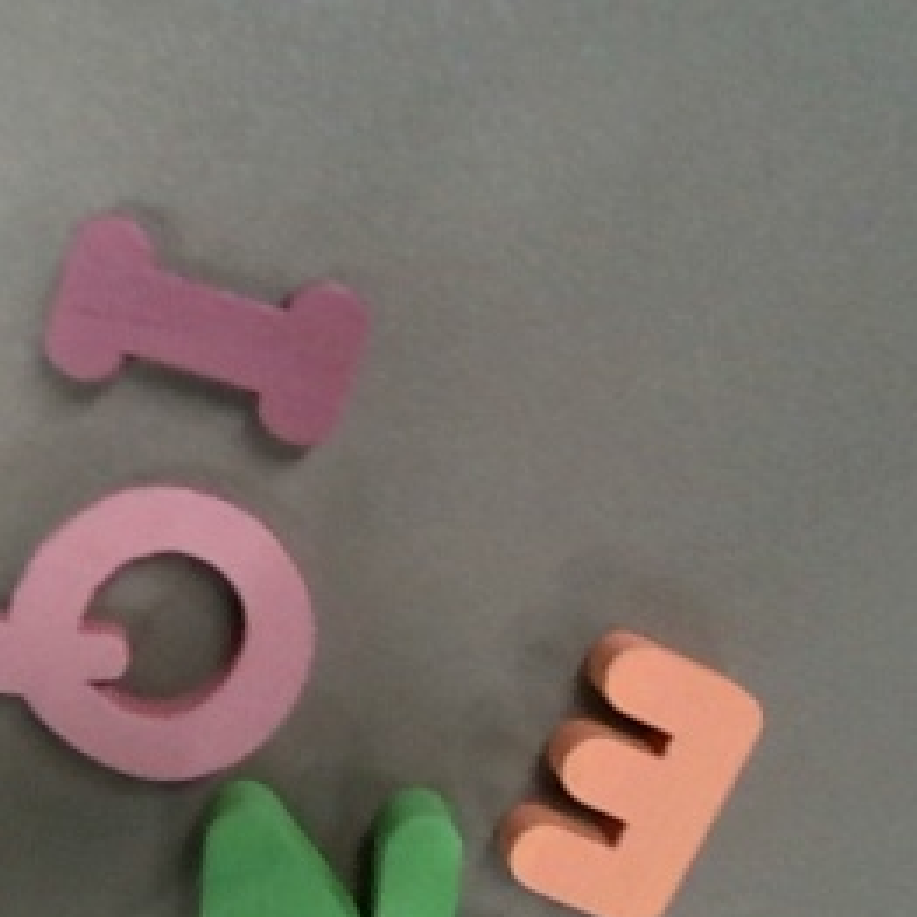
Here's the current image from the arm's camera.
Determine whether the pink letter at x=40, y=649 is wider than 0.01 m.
yes

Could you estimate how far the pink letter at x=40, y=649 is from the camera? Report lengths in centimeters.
14.6 cm

